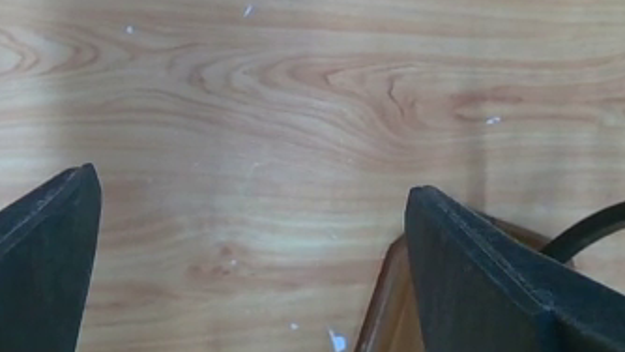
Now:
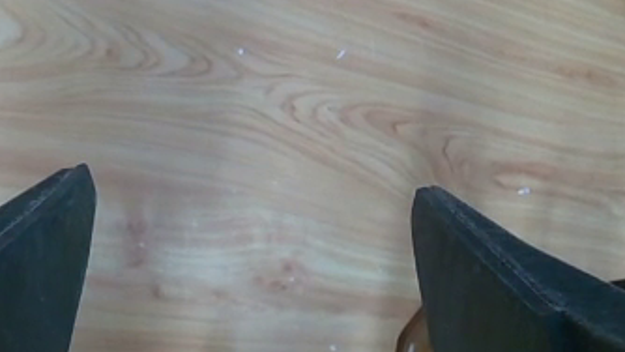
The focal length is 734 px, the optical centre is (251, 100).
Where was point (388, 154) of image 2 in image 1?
[323, 109]
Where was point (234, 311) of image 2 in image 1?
[174, 307]
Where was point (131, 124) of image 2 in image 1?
[20, 132]
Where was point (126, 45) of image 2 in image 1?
out of view
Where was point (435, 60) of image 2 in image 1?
out of view
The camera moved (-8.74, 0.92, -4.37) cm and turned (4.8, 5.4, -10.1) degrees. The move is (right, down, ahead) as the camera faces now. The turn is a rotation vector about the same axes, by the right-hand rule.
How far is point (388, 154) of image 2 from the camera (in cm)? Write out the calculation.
In image 1: (323, 109)
Lens distortion: small
With the camera's turn undone = (323, 109) rotated by (-4.8, -5.4, 10.1) degrees = (246, 177)
Shift in x = 246 - 388 = -142 px
Pixels from centre = 246 - 251 = -5 px
Depth = (focal length * move right - pixels from centre * move ahead) / shift = (734 * (-8.74) - (-5) * (-4.37)) / (-142) = (-6415.16 - 21.85) / (-142) = -6437.01 / (-142) = 45.3 cm
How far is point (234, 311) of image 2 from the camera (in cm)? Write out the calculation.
In image 1: (174, 307)
Lens distortion: small
With the camera's turn undone = (174, 307) rotated by (-4.8, -5.4, 10.1) degrees = (58, 355)
Shift in x = 58 - 234 = -176 px
Pixels from centre = 58 - 251 = -193 px
Depth = (focal length * move right - pixels from centre * move ahead) / shift = (734 * (-8.74) - (-193) * (-4.37)) / (-176) = (-6415.16 - 843.41) / (-176) = -7258.57 / (-176) = 41.2 cm
